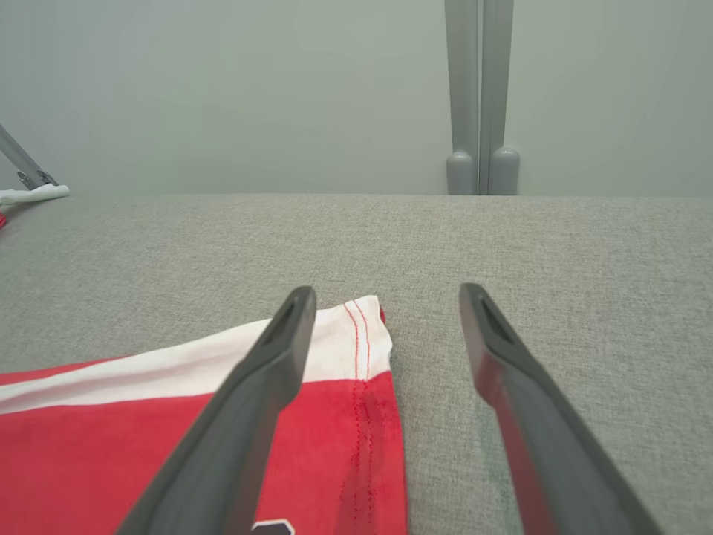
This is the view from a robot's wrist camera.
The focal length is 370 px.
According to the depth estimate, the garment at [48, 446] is 176 mm from the camera.
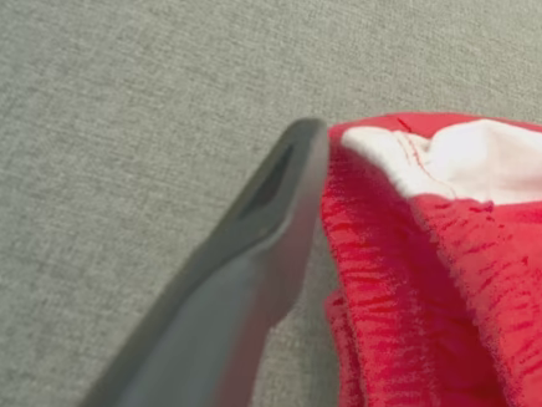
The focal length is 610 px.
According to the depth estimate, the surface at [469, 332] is 125 mm from the camera.
